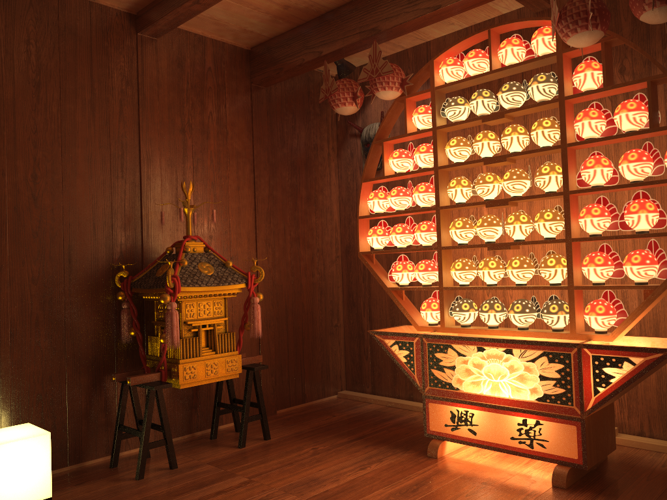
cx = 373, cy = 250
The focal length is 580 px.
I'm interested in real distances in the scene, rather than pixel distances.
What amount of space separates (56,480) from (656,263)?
9.83 feet

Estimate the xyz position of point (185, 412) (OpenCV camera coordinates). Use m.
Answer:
(-1.14, 0.98, 3.49)

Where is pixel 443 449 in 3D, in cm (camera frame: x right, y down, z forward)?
(36, 103, 297)

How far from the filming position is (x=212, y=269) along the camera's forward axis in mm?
3119

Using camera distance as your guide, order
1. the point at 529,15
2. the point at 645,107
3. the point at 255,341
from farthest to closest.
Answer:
the point at 255,341
the point at 529,15
the point at 645,107

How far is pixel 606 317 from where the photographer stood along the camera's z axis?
8.40ft

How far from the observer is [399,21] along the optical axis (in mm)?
3090

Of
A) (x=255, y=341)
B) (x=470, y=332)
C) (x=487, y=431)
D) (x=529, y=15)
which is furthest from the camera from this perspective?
(x=255, y=341)

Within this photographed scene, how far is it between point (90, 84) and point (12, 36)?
0.41 meters

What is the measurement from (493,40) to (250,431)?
2.66 meters

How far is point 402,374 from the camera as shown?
4133 millimetres

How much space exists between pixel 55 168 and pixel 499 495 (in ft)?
8.87

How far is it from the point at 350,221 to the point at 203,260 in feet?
5.11

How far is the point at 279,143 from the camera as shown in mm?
4138

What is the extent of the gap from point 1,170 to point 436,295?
7.65ft

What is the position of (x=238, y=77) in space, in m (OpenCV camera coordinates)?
(-0.91, -1.17, 3.90)

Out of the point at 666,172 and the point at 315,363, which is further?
the point at 315,363

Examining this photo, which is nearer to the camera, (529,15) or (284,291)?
(529,15)

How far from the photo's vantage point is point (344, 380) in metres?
4.50

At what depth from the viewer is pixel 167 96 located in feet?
11.5

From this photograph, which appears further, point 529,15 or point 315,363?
point 315,363

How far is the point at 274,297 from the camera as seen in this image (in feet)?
13.2

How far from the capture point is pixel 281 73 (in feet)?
12.4
